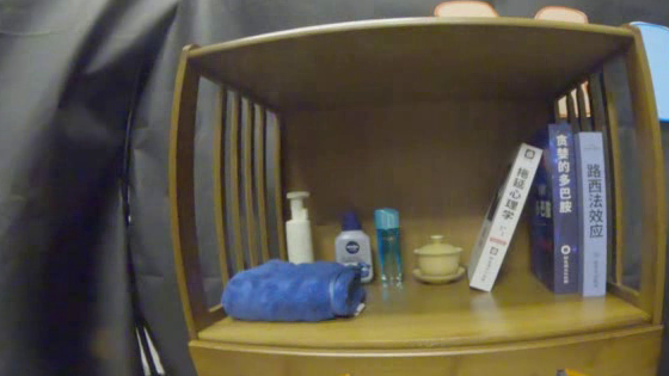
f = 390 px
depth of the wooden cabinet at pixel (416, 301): 51.7 cm
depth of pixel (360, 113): 75.7 cm
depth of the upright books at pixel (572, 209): 45.2 cm
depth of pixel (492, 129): 69.9 cm
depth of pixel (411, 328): 40.6 cm
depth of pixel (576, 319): 34.8 cm
